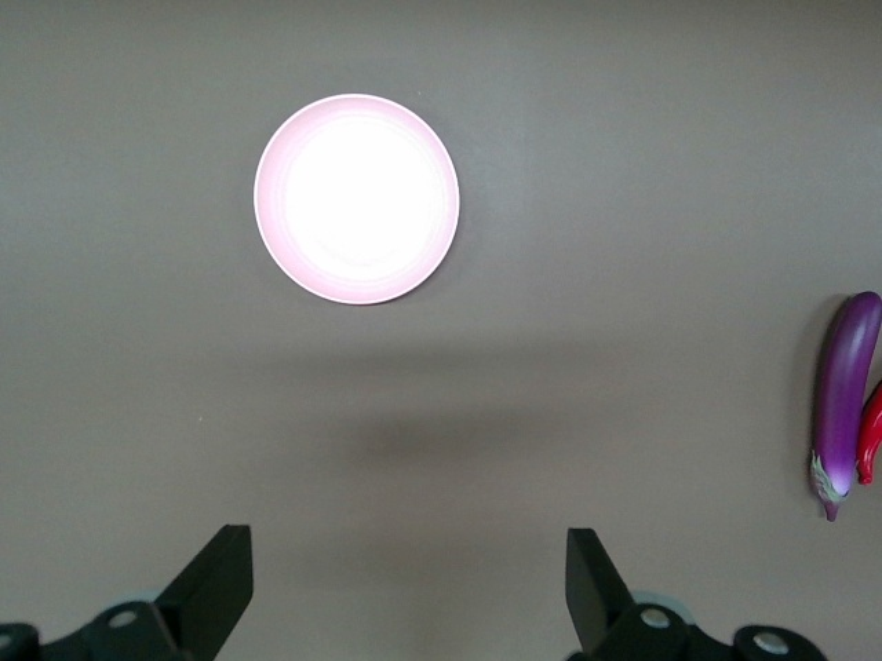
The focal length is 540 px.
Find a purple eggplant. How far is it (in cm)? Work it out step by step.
Position in the image: (852, 336)
Edge pixels: (822, 501), (859, 294)
Apparent span = √((859 − 822)² + (501 − 294)²) = 210 px
True span ≈ 22.5 cm
Depth = focal length × true span ÷ apparent span = 540 × 22.5 ÷ 210 = 57.9 cm
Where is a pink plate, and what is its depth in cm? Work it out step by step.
Position in the image: (356, 192)
Edge pixels: (282, 124), (430, 272)
Apparent span = √((430 − 282)² + (272 − 124)²) = 209 px
True span ≈ 19.7 cm
Depth = focal length × true span ÷ apparent span = 540 × 19.7 ÷ 209 = 50.9 cm
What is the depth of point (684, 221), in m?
0.539
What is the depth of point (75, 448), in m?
0.574
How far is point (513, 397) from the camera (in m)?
0.568
